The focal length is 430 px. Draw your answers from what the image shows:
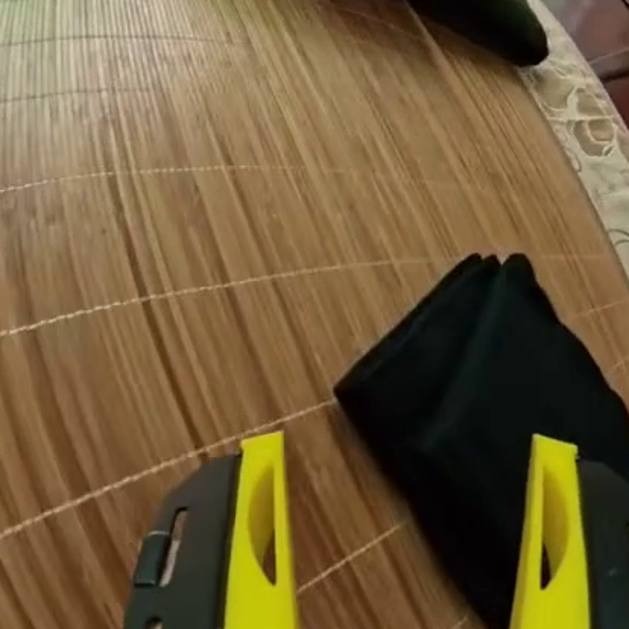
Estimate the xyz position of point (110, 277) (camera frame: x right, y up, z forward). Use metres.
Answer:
(-0.089, 0.020, 0.183)

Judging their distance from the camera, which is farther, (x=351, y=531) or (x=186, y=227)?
(x=186, y=227)

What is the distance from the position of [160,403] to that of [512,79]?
0.73m

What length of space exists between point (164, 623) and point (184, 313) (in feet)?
0.47

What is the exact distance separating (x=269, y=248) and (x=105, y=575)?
0.559 ft

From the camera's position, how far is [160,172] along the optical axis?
219 millimetres

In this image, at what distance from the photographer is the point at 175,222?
0.21 m

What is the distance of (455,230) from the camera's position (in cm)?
33.5

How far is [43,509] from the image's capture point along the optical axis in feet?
0.42

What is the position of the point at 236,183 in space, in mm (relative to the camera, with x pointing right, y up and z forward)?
(-44, 74, 242)

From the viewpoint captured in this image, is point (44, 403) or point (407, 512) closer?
point (44, 403)

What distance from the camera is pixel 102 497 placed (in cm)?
14.2

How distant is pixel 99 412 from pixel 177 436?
0.03 m

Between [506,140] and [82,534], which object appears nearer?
[82,534]

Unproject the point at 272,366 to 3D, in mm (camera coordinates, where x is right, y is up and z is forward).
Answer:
(-20, -24, 203)

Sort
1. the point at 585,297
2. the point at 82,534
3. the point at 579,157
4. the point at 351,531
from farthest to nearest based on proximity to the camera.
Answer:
the point at 579,157, the point at 585,297, the point at 351,531, the point at 82,534

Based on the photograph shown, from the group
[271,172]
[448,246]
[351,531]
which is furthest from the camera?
[448,246]

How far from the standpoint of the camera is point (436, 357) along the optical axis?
0.23 meters

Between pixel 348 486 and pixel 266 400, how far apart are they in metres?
0.06

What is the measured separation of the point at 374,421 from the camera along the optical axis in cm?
19.3

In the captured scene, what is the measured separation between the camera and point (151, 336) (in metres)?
0.18

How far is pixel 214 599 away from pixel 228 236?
0.18 metres

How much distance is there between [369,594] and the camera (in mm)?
171
